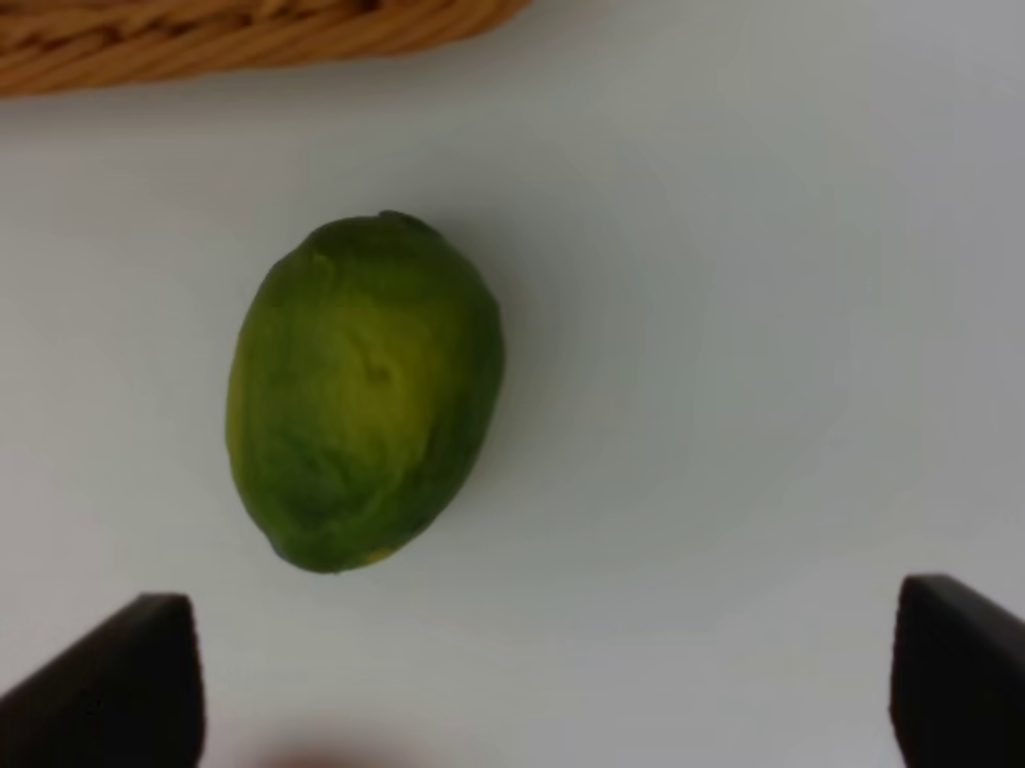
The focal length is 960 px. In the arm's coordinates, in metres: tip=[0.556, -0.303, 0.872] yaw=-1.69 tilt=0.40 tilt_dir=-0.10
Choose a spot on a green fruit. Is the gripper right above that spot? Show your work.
Green fruit: at (364, 383)
Going straight down, the gripper lands at: (529, 503)
Gap right in the picture ≈ -0.037 m
Gap up in the picture ≈ 0.033 m
Picture right, in the arm's axes = (cos(yaw), sin(yaw)) = (cos(-1.69), sin(-1.69)) = (-0.119, -0.993)
Picture up, in the arm's axes = (-sin(yaw), cos(yaw)) = (0.993, -0.119)
Move = gap right × picture right + gap up × picture up = -0.037 × (-0.119, -0.993) + 0.033 × (0.993, -0.119) = (0.037, 0.033) m
Goal = tip + move = (0.556, -0.303) + (0.037, 0.033) = (0.593, -0.270) m
Length of the move = √(0.037² + 0.033²) = 0.050 m
Lined up (within 0.02 m)? 0.050 ≥ 0.02, so no
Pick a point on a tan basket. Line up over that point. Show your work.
Tan basket: at (58, 44)
Going straight down, the gripper lands at: (529, 503)
Gap right in the picture ≈ -0.101 m
Gap up in the picture ≈ 0.107 m
Picture right, in the arm's axes = (cos(yaw), sin(yaw)) = (cos(-1.69), sin(-1.69)) = (-0.119, -0.993)
Picture up, in the arm's axes = (-sin(yaw), cos(yaw)) = (0.993, -0.119)
Move = gap right × picture right + gap up × picture up = -0.101 × (-0.119, -0.993) + 0.107 × (0.993, -0.119) = (0.118, 0.088) m
Goal = tip + move = (0.556, -0.303) + (0.118, 0.088) = (0.674, -0.215) m
Length of the move = √(0.118² + 0.088²) = 0.147 m
Already lined up (within 0.02 m)? 0.147 ≥ 0.02, so no
